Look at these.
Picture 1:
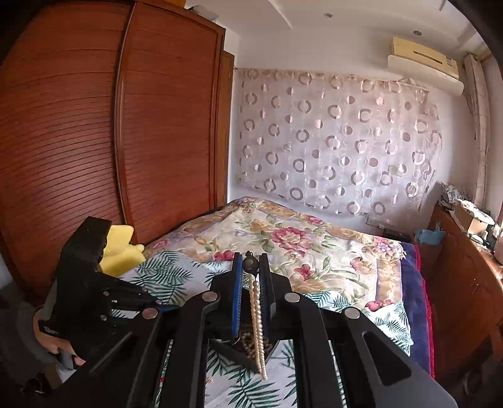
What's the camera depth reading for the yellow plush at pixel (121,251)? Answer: Looks like 618 mm.
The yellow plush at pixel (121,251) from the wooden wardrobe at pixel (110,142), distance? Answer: Close to 510 mm.
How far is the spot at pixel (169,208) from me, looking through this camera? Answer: 1116 mm from the camera.
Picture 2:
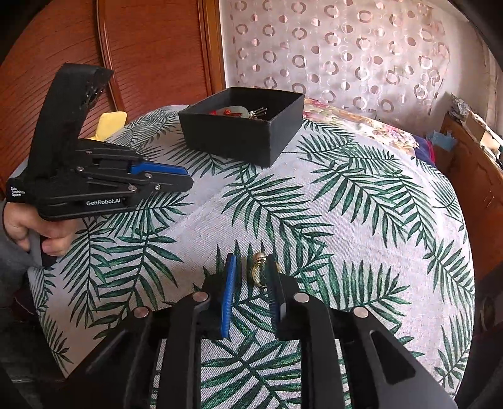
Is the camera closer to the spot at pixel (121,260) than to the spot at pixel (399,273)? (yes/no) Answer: No
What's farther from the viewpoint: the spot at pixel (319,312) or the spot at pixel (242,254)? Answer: The spot at pixel (242,254) sits farther back.
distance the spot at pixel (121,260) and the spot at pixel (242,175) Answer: It comes to 148 mm.
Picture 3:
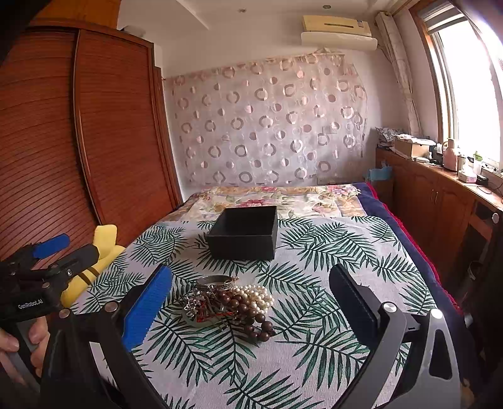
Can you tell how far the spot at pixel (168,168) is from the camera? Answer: 1427 mm from the camera.
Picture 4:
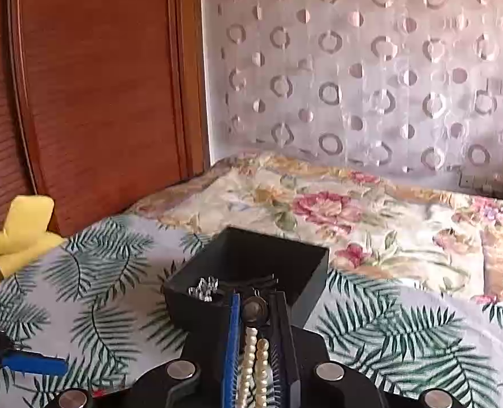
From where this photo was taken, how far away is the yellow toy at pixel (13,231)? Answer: Depth: 620 mm.
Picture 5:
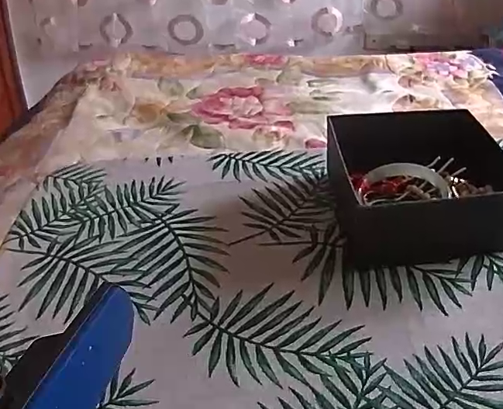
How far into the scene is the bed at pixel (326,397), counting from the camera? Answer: Depth: 243 mm.
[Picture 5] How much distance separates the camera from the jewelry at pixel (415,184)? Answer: 341 mm from the camera.
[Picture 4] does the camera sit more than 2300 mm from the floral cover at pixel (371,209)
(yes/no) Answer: No
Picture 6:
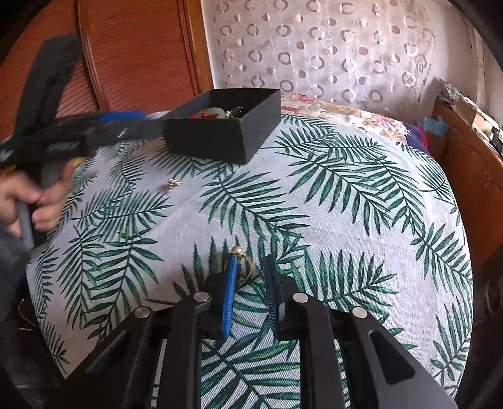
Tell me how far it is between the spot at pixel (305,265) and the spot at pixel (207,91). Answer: Best guess: 301 mm.
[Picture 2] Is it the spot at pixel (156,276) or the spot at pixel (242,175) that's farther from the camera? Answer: The spot at pixel (242,175) is deeper.
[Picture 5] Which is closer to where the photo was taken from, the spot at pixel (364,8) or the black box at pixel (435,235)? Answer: That's the black box at pixel (435,235).
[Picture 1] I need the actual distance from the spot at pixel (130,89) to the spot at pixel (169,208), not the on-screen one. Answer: 734 mm or so.
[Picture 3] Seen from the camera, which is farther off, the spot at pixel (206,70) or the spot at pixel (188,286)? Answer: Looks like the spot at pixel (206,70).
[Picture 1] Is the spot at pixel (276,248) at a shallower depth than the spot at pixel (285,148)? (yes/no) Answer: Yes
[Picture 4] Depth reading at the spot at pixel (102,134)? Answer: I'd say 1108 mm.
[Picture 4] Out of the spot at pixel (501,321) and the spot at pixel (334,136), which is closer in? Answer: the spot at pixel (501,321)
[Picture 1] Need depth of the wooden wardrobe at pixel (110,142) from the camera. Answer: Looks like 684 mm.
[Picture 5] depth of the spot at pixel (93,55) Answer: Maybe 2113 mm.
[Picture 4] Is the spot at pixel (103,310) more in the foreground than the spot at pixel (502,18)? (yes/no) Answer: Yes
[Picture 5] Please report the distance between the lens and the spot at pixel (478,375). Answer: Roughly 238 mm from the viewpoint.
